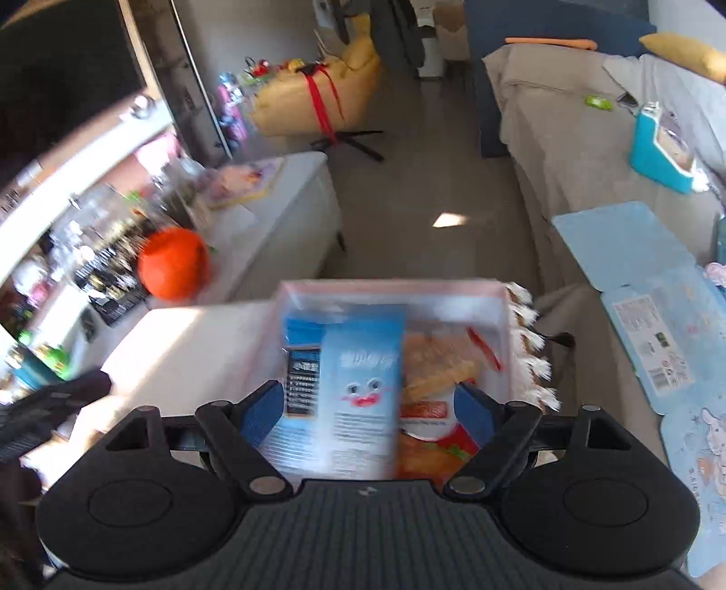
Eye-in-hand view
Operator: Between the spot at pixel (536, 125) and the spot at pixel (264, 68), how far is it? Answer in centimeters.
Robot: The distance is about 328.7 cm.
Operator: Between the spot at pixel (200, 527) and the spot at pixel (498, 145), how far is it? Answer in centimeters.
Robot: The distance is about 191.5 cm.
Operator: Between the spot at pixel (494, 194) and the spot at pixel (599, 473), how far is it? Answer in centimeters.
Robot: The distance is about 156.2 cm.
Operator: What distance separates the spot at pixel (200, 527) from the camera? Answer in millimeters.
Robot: Approximately 41 mm.
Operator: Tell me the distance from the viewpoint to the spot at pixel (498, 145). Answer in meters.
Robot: 1.572 m from the camera.
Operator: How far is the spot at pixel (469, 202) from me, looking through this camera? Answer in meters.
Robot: It's 1.406 m away.
